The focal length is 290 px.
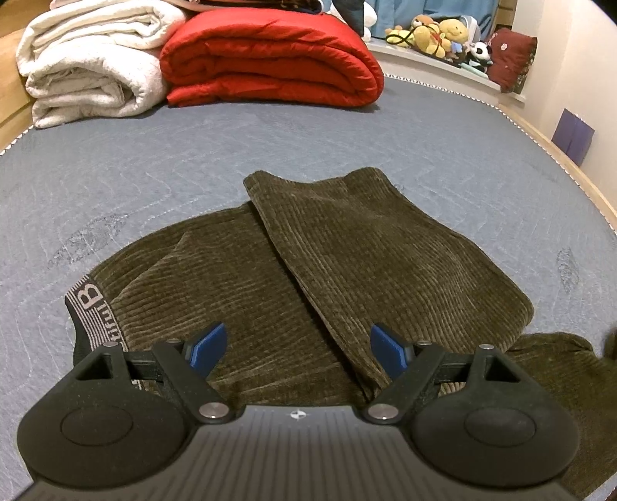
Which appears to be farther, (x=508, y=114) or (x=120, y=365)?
(x=508, y=114)

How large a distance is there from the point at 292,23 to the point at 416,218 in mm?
510

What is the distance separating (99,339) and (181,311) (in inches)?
3.27

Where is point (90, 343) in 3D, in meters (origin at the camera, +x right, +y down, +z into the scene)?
(-0.182, 0.076, 0.197)

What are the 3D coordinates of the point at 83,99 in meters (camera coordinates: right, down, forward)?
(-0.595, -0.438, 0.539)

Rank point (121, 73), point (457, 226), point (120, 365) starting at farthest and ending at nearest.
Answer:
point (121, 73) → point (457, 226) → point (120, 365)

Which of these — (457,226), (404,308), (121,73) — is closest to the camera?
(404,308)

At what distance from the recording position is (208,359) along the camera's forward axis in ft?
0.36

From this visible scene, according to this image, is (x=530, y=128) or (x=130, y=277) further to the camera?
(x=530, y=128)

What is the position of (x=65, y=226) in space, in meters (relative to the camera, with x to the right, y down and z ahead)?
(-0.343, -0.046, 0.319)

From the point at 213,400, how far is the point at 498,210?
554 mm

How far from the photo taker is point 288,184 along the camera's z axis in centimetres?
36.5

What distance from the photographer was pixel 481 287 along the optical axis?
10.92 inches

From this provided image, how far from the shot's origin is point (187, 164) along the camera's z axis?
1.428 feet

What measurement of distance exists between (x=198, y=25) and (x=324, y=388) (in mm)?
741

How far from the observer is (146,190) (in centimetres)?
38.2

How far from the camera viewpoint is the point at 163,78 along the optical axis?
56.5 centimetres

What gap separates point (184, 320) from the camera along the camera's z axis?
0.776ft

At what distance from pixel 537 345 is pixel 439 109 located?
86.1cm

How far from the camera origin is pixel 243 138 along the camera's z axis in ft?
1.68

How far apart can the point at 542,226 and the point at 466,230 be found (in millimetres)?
242

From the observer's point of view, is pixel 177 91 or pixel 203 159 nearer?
pixel 203 159

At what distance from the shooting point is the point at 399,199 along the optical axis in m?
0.40
